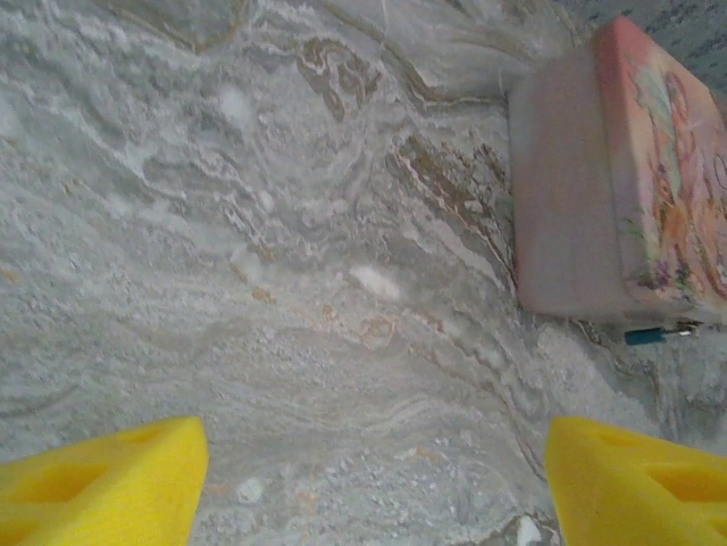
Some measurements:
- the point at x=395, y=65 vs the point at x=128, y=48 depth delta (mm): 88
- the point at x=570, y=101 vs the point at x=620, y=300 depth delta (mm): 37
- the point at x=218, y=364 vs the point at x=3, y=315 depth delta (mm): 36
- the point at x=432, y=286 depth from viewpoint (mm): 260
